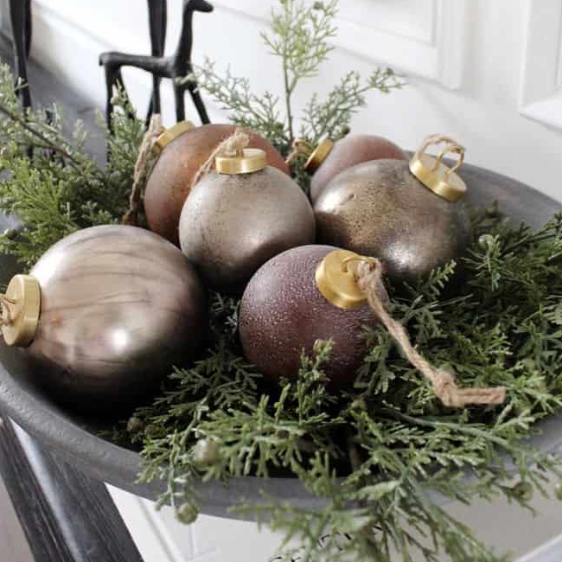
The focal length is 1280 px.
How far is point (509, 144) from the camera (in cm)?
95.4
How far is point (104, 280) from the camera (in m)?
0.66
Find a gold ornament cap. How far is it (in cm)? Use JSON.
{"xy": [22, 309], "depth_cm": 65.6}
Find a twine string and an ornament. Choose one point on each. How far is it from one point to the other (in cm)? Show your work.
Twine string: at (412, 354), depth ≈ 58.9 cm
Ornament: at (334, 316), depth ≈ 63.6 cm
Offset in the image plane ≈ 3.6 cm
Depth offset = 63.6 - 58.9 = 4.7 cm
Straight-line distance = √(offset in the image plane² + depth offset²) = √(3.6² + 4.7²) = 5.9 cm
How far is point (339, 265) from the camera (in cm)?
63.3
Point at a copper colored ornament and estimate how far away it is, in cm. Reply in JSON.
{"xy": [105, 315], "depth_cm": 65.3}
